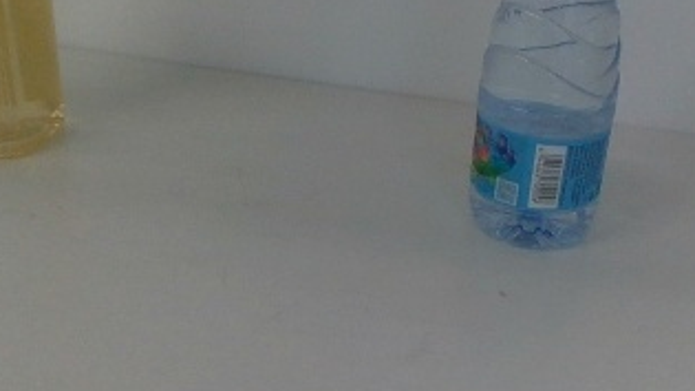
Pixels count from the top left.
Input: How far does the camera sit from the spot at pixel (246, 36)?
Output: 66.9 centimetres
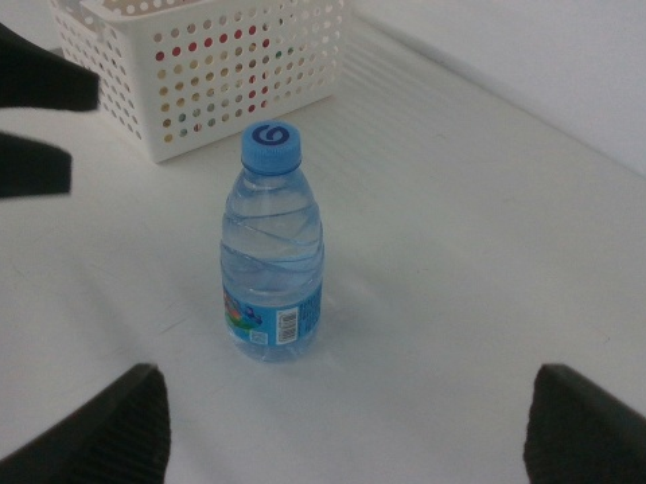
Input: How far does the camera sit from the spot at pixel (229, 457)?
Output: 36.7 centimetres
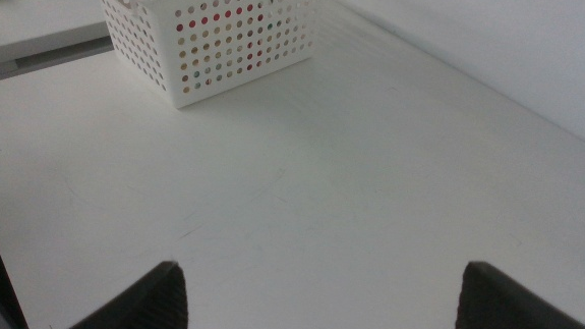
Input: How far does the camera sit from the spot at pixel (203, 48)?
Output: 54.8 centimetres
